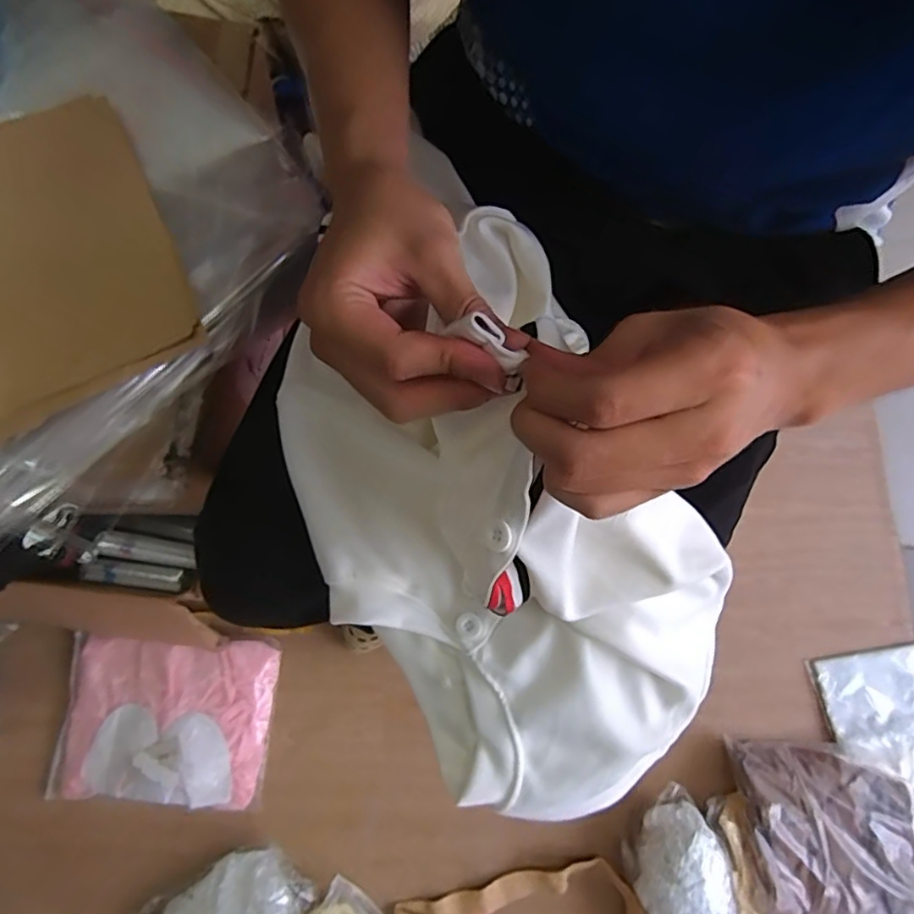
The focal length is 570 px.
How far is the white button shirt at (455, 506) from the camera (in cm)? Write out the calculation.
Edge pixels: (412, 139), (593, 813)
Real size ~ 43.1 cm
Apparent size = sqrt((593 - 412)**2 + (813 - 139)**2) = 698 px
Distance from the camera = focal length * real size / apparent size = 570 * 43.1 / 698 = 35.2 cm
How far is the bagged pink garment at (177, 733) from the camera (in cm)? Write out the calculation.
Edge pixels: (62, 724), (270, 724)
Real size ~ 32.1 cm
Apparent size = 270 - 62 = 208 px
Distance from the camera = focal length * real size / apparent size = 570 * 32.1 / 208 = 88.0 cm
